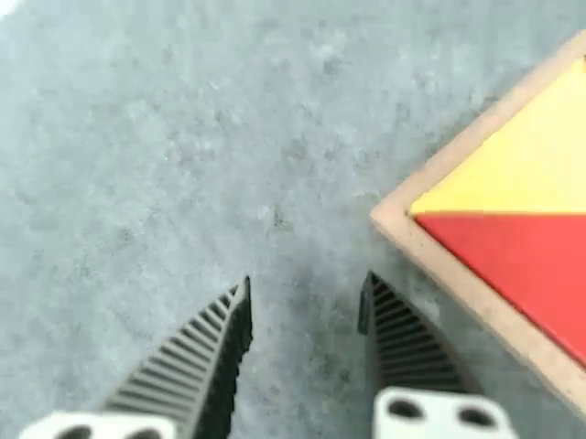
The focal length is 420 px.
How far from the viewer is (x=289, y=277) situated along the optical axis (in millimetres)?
163

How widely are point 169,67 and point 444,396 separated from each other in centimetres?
21.7

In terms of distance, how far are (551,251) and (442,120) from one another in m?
0.066

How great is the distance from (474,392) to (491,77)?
5.54 inches

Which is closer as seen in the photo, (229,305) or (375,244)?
(229,305)

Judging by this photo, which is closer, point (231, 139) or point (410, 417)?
point (410, 417)

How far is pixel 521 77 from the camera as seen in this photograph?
0.171 metres

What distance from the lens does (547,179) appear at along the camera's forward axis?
144mm

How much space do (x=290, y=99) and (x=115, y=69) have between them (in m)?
0.119

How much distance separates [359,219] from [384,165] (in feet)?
0.080

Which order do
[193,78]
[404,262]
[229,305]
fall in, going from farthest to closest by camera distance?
[193,78] > [404,262] > [229,305]

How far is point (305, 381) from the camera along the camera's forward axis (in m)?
0.148

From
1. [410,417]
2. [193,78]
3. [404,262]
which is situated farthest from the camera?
[193,78]

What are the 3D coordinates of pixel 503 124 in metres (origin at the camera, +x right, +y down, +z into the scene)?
(0.082, -0.034, 0.157)

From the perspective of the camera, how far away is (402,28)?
0.633 feet

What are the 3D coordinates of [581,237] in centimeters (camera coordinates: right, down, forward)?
(9.6, 0.7, 13.4)

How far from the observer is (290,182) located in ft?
0.583

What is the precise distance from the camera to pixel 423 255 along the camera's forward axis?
14.7cm

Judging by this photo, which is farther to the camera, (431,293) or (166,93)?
(166,93)

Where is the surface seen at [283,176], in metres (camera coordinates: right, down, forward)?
(0.000, -0.017, 0.180)

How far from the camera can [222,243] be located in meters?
0.177

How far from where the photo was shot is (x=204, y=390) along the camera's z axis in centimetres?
8.3
